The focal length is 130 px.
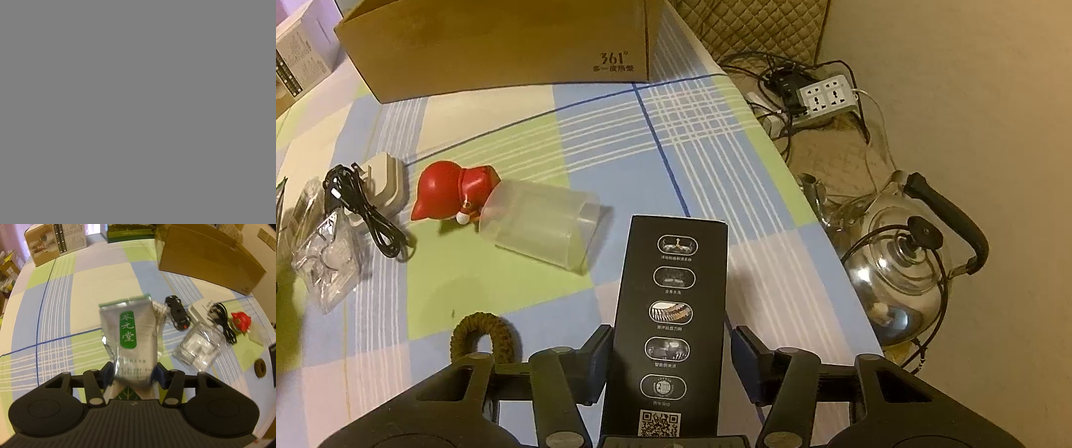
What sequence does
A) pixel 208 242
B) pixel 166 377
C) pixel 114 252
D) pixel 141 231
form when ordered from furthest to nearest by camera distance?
pixel 141 231 > pixel 114 252 > pixel 208 242 > pixel 166 377

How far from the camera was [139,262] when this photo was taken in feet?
0.974

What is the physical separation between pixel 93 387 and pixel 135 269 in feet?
0.923

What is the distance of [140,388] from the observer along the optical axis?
0.118 m

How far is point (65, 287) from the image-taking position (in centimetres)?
24.1

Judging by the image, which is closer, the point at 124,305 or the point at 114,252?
the point at 124,305

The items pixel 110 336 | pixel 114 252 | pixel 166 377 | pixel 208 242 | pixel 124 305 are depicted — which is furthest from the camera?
pixel 114 252

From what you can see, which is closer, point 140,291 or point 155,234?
point 140,291

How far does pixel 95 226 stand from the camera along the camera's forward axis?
13.87 inches

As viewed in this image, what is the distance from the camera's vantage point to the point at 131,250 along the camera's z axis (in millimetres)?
328

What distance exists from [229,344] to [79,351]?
0.281 m

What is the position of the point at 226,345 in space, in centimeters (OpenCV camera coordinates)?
(18.4, 2.3, 20.9)

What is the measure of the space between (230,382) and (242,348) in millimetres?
93

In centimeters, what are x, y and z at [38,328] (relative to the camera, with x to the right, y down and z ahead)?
(-18.0, -1.0, 19.3)

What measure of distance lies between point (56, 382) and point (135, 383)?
0.239ft

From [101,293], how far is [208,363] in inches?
9.32

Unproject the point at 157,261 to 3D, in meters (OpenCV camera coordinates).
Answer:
(0.063, -0.192, 0.301)

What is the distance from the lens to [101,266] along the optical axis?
279 mm

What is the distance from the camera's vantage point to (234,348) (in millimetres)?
207

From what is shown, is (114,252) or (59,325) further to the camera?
(114,252)

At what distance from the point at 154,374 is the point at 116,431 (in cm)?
9.0

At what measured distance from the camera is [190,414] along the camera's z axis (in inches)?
1.87

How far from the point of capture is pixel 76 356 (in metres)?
0.181
